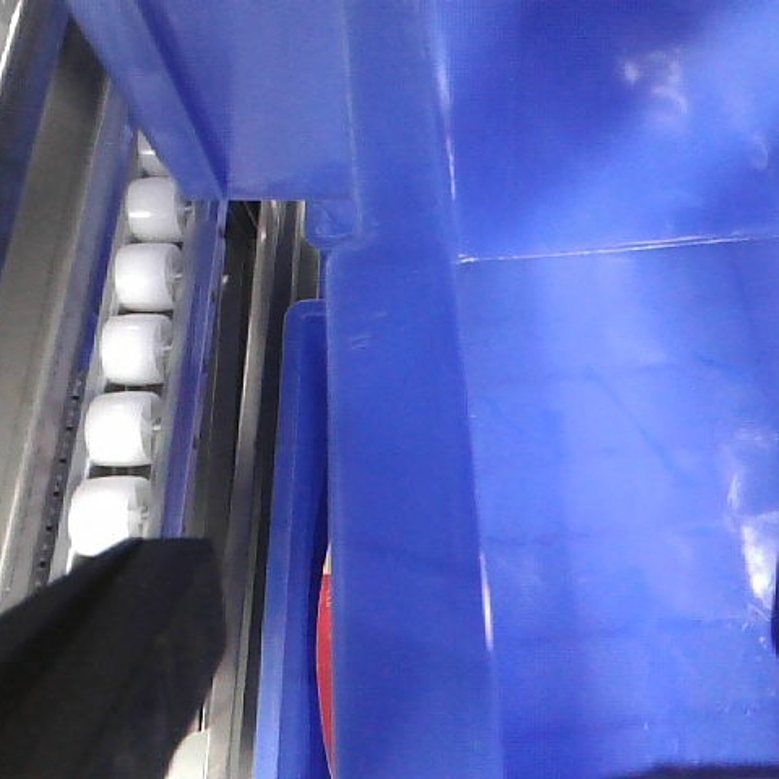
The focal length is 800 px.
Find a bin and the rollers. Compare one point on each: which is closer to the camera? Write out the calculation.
Bin: at (638, 408), depth ≈ 30.1 cm
Rollers: at (127, 374), depth ≈ 36.9 cm
Comparison: 30.1 < 36.9
Closer to the camera: bin
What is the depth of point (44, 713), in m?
0.076
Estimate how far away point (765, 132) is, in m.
0.272
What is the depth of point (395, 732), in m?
0.123
